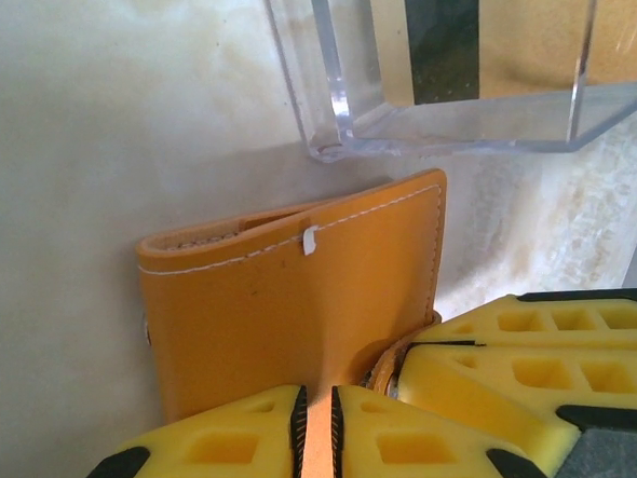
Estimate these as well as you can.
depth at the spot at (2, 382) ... 63 mm
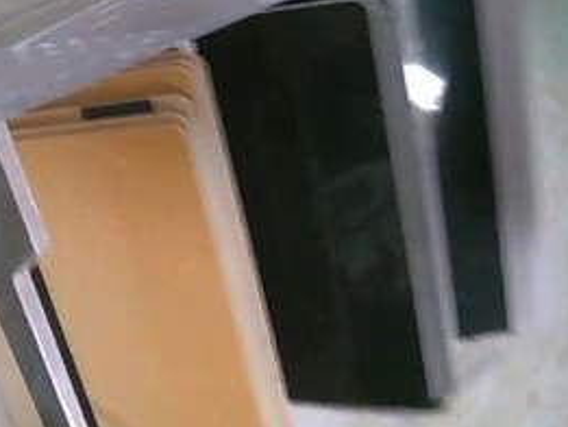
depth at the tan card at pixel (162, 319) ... 149 mm
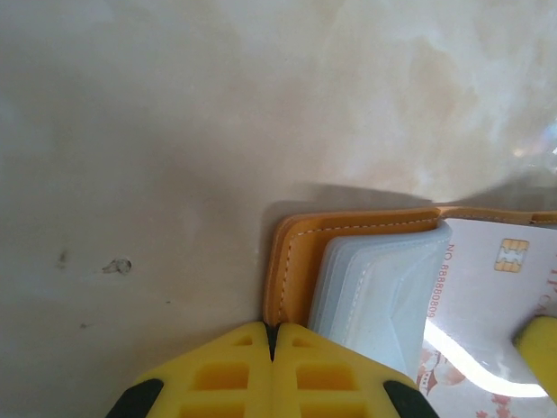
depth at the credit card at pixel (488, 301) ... 119 mm
